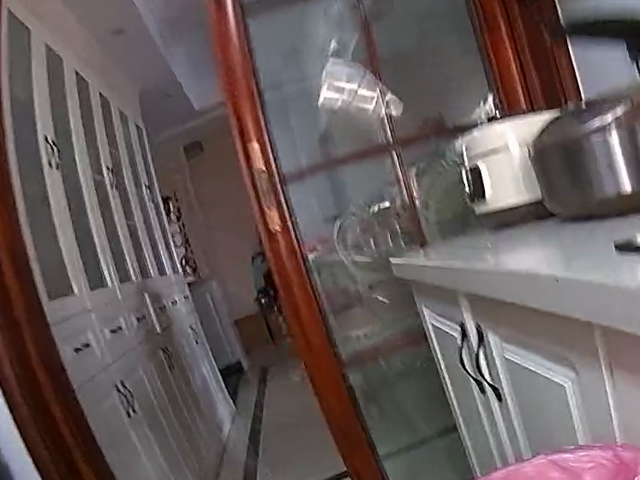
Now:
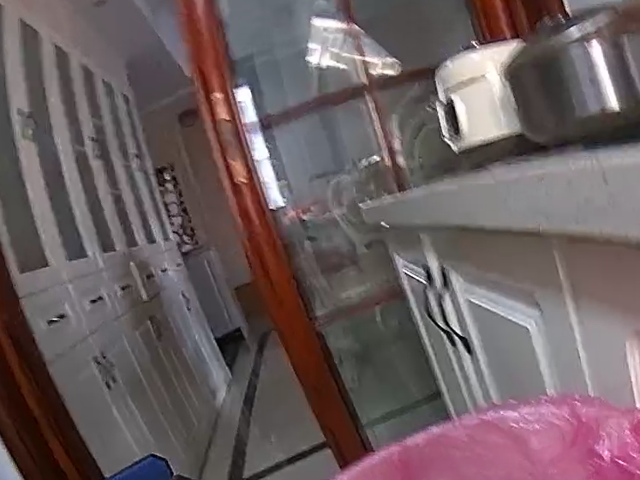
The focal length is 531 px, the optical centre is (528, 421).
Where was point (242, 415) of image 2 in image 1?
[249, 447]
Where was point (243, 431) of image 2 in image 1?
[251, 463]
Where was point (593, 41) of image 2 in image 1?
[611, 130]
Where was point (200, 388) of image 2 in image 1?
[208, 420]
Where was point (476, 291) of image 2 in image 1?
[513, 349]
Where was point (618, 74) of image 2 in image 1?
[632, 160]
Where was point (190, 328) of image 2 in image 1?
[198, 360]
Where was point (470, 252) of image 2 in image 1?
[509, 318]
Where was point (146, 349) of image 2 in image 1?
[159, 379]
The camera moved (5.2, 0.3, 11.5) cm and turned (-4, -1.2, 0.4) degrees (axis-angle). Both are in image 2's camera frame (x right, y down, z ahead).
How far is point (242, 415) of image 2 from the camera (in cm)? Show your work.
Match in image 1: (249, 447)
Lens distortion: too large to triangulate
Estimated depth ~ 256.8 cm
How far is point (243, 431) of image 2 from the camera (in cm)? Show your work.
Match in image 1: (251, 463)
Lens distortion: too large to triangulate
Estimated depth ~ 235.2 cm
